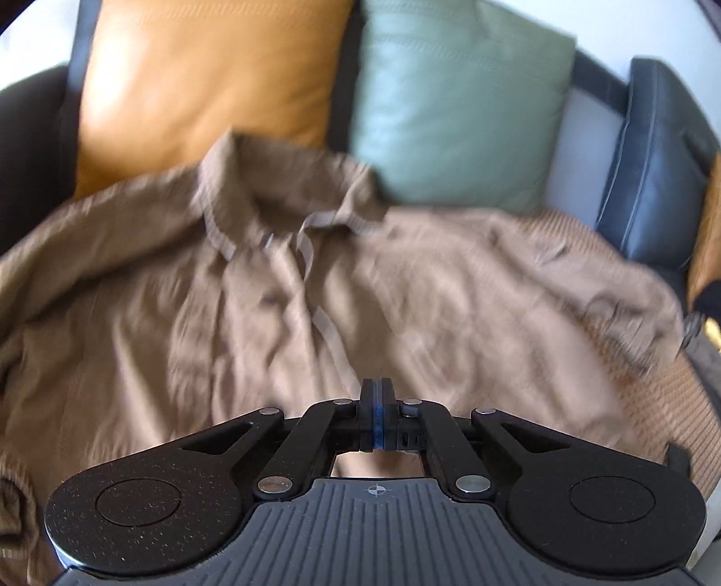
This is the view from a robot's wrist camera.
distance from camera to the spot at pixel (x=268, y=90) ... 32.1 centimetres.
the spot at pixel (x=212, y=315) depth value ... 27.1 centimetres.
the spot at pixel (x=291, y=291) or the spot at pixel (x=444, y=120) nearer camera ... The spot at pixel (x=291, y=291).
the spot at pixel (x=336, y=112) observed depth ... 41.4 centimetres.
